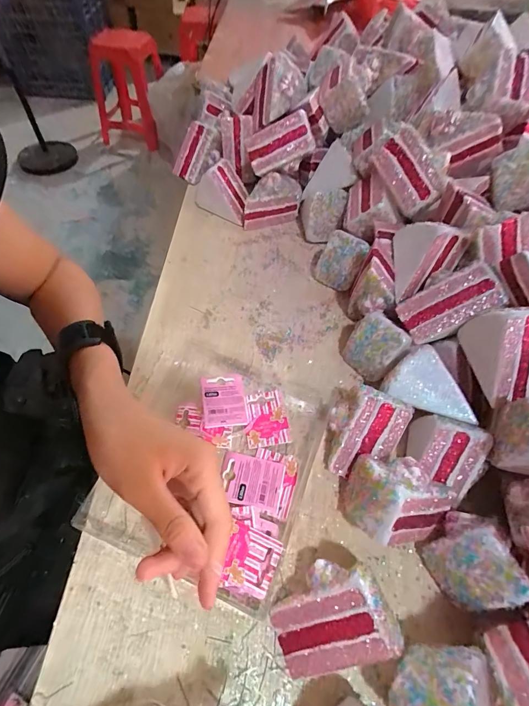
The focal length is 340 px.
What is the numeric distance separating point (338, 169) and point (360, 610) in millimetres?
520

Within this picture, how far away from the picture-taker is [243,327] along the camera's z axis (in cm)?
42.8

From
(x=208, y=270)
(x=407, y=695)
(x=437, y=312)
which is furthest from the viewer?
(x=208, y=270)

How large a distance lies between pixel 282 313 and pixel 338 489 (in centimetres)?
22.1

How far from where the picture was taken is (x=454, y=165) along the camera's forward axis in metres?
0.456

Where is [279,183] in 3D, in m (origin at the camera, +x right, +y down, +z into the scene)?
(0.018, -0.233, 0.502)

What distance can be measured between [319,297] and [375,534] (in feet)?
0.958

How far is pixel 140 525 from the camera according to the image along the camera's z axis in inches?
11.44

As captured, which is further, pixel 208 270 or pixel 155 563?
pixel 208 270

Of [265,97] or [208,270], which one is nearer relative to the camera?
[208,270]

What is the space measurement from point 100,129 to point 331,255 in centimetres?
230.9

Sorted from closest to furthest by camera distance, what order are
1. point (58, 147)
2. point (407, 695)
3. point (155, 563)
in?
1. point (155, 563)
2. point (407, 695)
3. point (58, 147)

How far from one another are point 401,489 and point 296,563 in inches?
4.42

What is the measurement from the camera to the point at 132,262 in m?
1.485

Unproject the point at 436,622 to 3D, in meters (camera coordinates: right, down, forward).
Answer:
(0.140, 0.223, 0.277)

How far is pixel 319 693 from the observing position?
24.1 cm

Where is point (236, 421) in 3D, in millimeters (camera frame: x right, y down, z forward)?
(-30, 72, 348)

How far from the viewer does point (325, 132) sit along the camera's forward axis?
54.0cm

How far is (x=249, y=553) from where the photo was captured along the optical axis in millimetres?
269

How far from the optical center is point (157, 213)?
1.719 metres

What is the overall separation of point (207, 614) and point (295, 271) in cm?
40.9

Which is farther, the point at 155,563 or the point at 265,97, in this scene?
the point at 265,97

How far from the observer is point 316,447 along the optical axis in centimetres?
34.8
